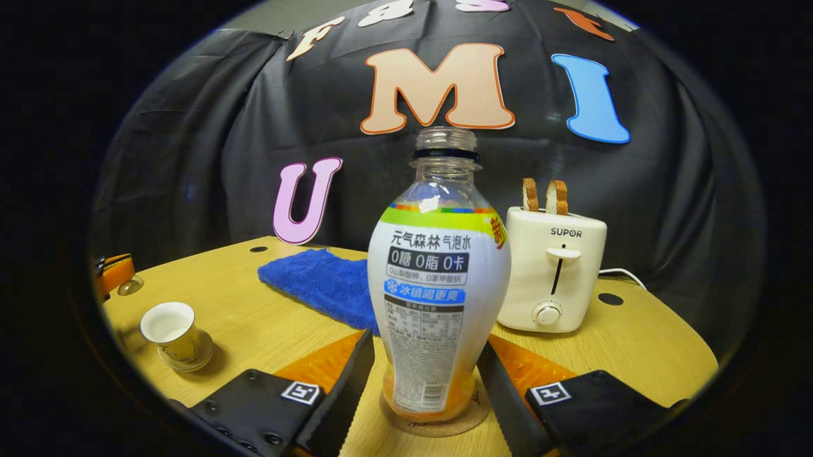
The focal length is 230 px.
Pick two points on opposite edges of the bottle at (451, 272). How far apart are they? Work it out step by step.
Physical span ≈ 5.6 cm
Endpoints: (369, 279), (510, 268)
Span in pixels = √((510 − 369)² + (279 − 268)²) = 141 px
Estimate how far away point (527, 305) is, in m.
0.247
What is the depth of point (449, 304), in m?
0.077
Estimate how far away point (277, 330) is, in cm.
22.3
